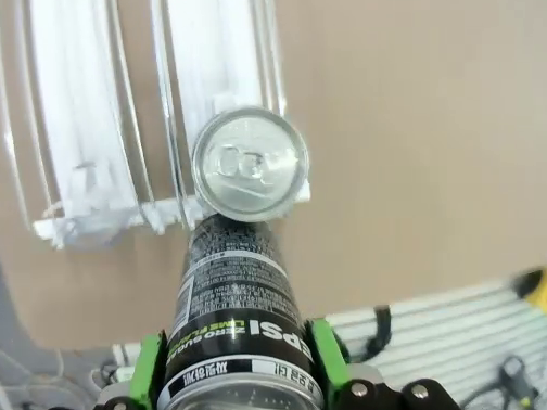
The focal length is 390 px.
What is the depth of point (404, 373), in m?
0.59
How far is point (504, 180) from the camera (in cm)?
34.8
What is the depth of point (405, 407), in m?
0.10
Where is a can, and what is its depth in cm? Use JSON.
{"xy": [239, 405], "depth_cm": 10.5}
